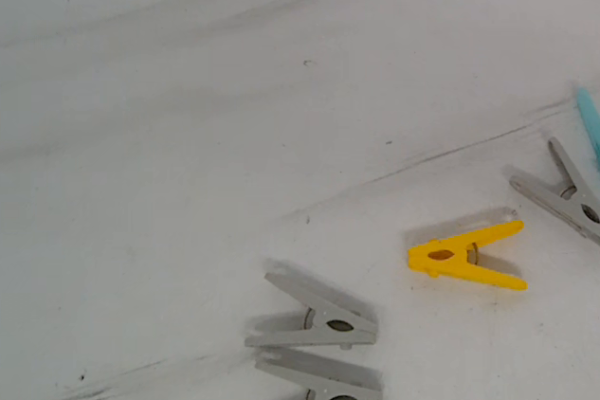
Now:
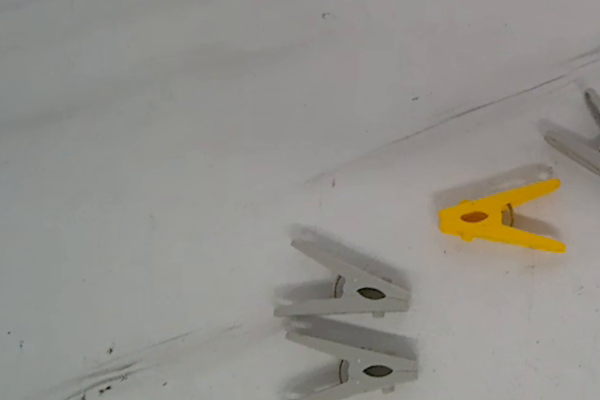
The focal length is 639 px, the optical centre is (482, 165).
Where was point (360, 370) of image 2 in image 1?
[326, 399]
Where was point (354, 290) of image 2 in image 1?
[324, 322]
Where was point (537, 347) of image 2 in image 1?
[498, 381]
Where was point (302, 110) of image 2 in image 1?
[281, 150]
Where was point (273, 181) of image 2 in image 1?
[250, 217]
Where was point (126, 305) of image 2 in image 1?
[100, 333]
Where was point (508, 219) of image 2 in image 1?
[473, 258]
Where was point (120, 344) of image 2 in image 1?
[93, 371]
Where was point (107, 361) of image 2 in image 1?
[79, 388]
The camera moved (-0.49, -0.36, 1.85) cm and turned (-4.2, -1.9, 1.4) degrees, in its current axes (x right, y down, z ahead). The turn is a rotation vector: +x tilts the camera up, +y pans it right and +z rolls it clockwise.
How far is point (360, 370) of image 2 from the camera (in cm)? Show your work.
In image 1: (326, 399)
Lens distortion: small, but non-square pixels can throw off triangulation
Estimated depth ≈ 26.0 cm
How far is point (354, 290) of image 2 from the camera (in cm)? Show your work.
In image 1: (324, 322)
Lens distortion: small, but non-square pixels can throw off triangulation
Estimated depth ≈ 26.9 cm
